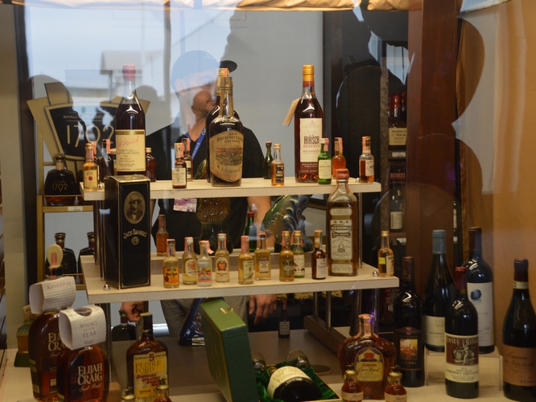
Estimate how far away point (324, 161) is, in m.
2.041
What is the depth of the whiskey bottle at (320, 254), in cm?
202.5
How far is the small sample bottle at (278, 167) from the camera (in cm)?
204.5
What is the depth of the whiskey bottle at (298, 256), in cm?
203.9
